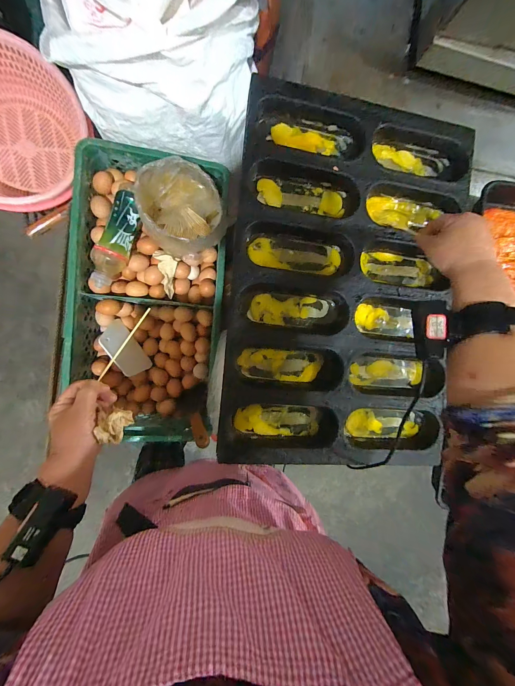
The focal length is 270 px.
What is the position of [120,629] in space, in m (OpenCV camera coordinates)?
(-0.095, 0.199, 0.186)

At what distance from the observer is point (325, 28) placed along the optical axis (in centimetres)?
49.2

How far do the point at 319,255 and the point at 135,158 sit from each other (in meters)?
0.489

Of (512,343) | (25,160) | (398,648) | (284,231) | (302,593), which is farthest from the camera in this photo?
(25,160)

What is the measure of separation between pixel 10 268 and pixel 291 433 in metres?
1.249

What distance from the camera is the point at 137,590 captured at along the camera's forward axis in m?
0.212

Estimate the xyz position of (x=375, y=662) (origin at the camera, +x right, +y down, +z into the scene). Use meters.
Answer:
(0.075, 0.203, 0.171)

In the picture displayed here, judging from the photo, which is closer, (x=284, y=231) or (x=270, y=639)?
(x=270, y=639)

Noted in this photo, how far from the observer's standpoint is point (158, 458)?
0.752 meters

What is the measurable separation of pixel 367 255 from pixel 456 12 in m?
0.393

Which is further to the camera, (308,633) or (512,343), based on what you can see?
(512,343)

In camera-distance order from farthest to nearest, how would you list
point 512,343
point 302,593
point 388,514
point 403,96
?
1. point 388,514
2. point 403,96
3. point 512,343
4. point 302,593

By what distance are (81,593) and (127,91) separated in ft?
2.327

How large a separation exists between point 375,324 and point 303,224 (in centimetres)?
21.8

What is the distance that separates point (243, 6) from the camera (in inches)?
18.96

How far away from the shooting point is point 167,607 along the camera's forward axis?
0.197 meters

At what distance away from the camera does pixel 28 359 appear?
3.459ft

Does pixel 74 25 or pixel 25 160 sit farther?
pixel 25 160

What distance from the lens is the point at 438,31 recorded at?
0.455 metres

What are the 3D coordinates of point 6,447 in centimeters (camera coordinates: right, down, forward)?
(-102.2, 42.5, 109.6)

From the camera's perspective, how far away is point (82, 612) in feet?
0.642

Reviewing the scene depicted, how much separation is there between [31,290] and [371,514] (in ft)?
6.185

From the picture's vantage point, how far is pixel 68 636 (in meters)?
0.180
